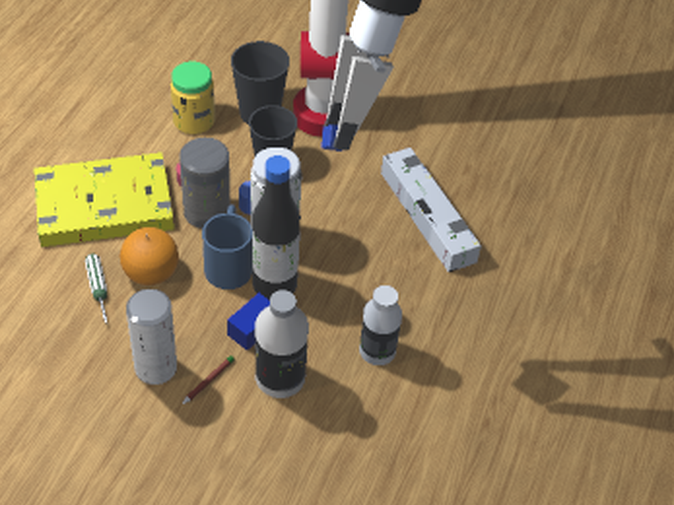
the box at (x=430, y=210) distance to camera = 153 cm
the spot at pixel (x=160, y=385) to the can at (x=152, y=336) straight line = 11 cm
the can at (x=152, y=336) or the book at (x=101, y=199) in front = the can
